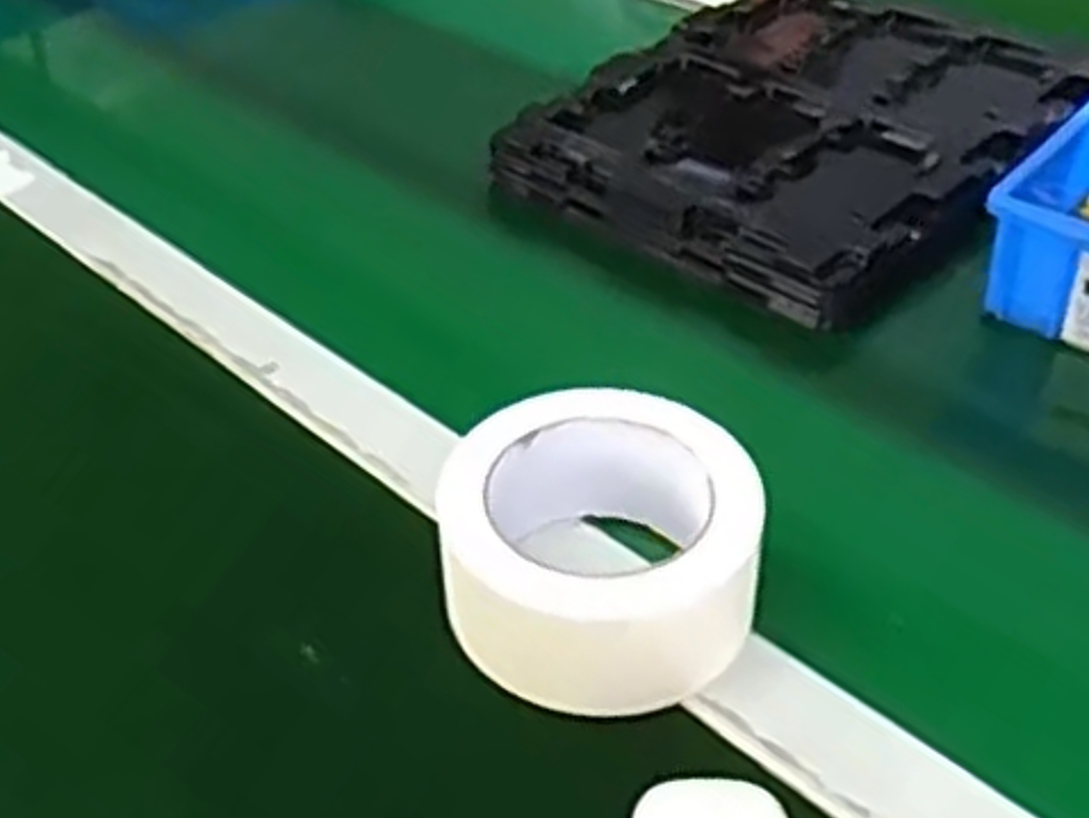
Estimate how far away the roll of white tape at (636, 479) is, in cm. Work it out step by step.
Endpoints: (439, 544), (763, 544)
True span ~ 11.6 cm
Span in the image = 763 - 439 = 324 px
Focal length ~ 1330 px
Depth = focal length * true span / span in the image = 1330 * 11.6 / 324 = 47.6 cm
